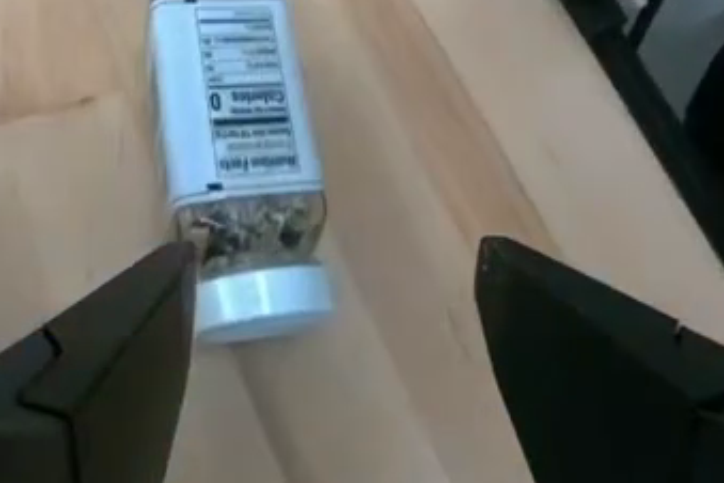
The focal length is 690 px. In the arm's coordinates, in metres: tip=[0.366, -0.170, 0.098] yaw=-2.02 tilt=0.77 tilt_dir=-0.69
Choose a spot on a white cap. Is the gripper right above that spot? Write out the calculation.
White cap: pixel (259, 298)
Spot straight below the gripper: (252, 327)
Offset right in the image ~ 0.001 m
Offset up in the image ~ 0.007 m
Image right, in the arm's axes = (cos(yaw), sin(yaw)) = (cos(-2.02), sin(-2.02)) = (-0.434, -0.901)
Image up, in the arm's axes = (-sin(yaw), cos(yaw)) = (0.901, -0.434)
Move = offset right * image right + offset up * image up = 0.001 * (-0.434, -0.901) + 0.007 * (0.901, -0.434) = (0.006, -0.004) m
New position = tip + move = (0.366, -0.170) + (0.006, -0.004) = (0.372, -0.174) m
Length of the move = sqrt(0.006**2 + (-0.004)**2) = 0.007 m
Lined up (within 0.02 m)? 0.007 < 0.02, so yes
